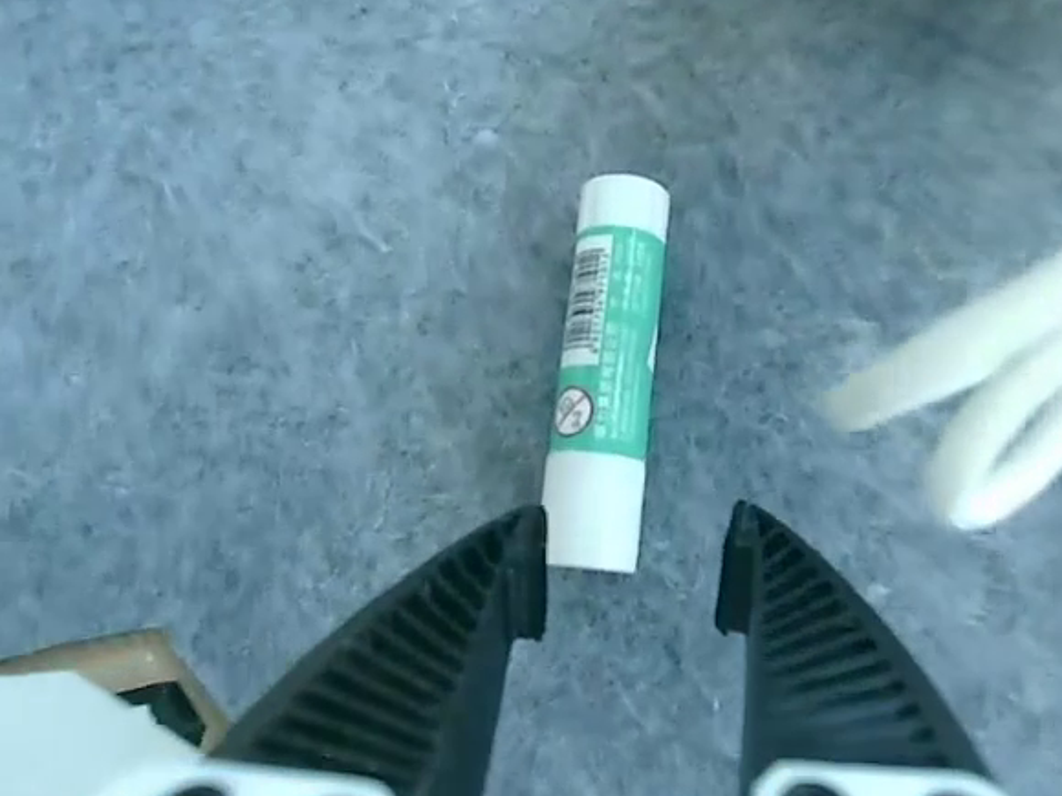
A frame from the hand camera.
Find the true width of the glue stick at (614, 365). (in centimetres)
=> 1.9 cm
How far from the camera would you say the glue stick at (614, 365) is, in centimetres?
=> 16.2 cm
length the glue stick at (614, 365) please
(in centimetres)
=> 8.2 cm
